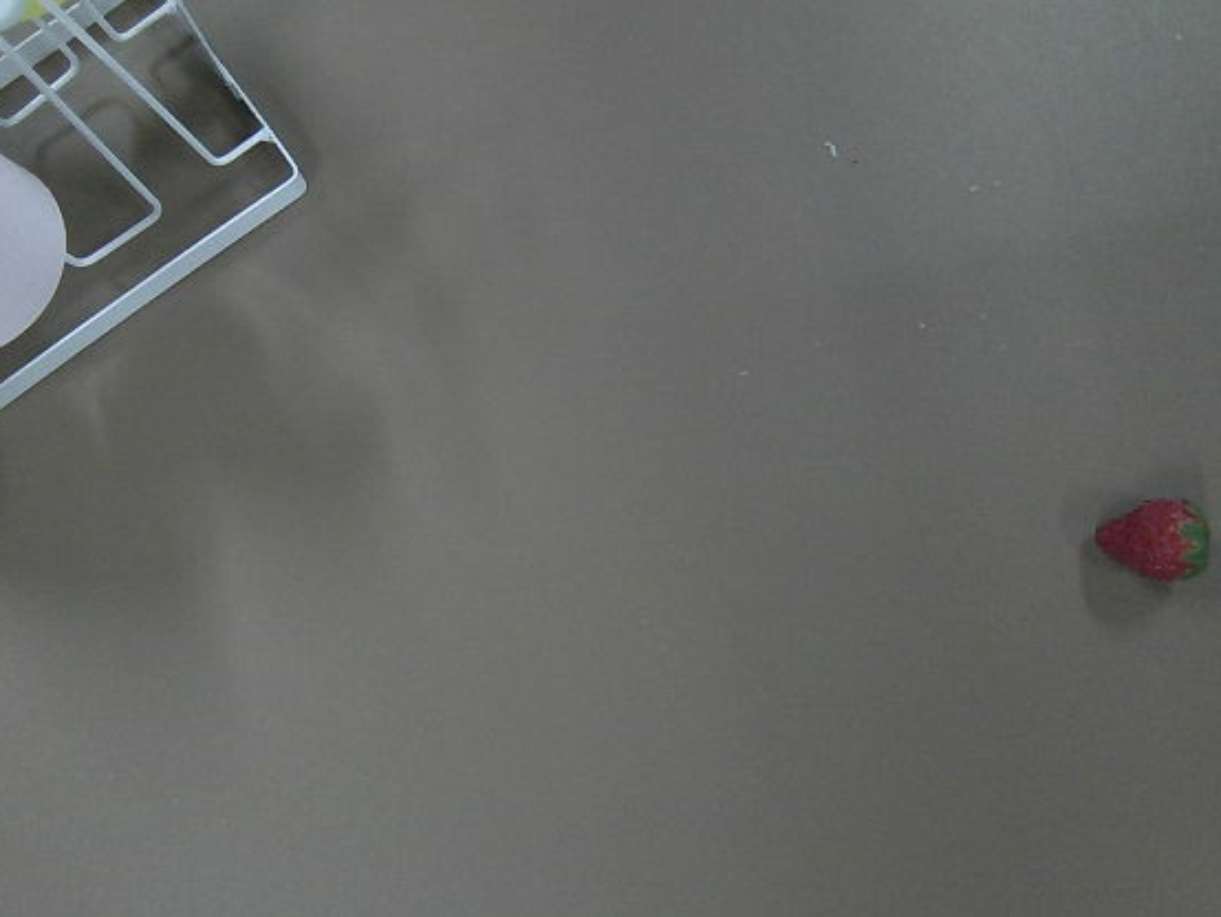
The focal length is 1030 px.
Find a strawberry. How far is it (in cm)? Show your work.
Location: (1160, 536)
Edge pixels: (1152, 501), (1152, 578)
Span in pixels = 578 - 501 = 77 px
True span ≈ 2.8 cm
Depth = focal length · true span / span in pixels = 1030 · 2.8 / 77 = 37.5 cm
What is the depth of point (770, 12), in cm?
44.8
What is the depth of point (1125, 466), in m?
0.402
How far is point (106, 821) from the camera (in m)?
0.404
